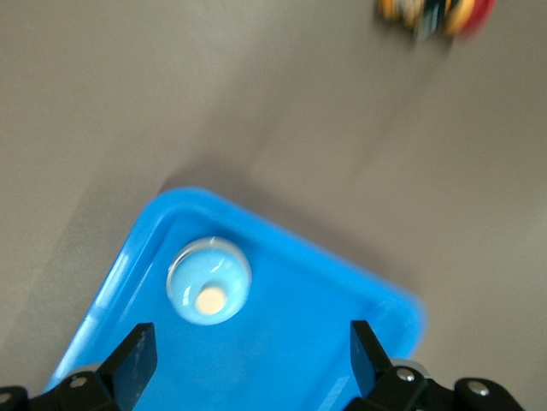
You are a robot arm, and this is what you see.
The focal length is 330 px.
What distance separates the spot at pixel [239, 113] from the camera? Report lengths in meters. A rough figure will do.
0.25
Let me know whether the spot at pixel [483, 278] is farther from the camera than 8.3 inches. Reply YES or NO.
YES.
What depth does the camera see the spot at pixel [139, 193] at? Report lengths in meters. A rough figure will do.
0.24
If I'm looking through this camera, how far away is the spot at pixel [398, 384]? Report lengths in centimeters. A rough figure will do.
10
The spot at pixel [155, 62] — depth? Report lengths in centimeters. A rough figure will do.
23
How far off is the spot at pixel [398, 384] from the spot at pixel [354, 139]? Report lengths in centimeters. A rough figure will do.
21
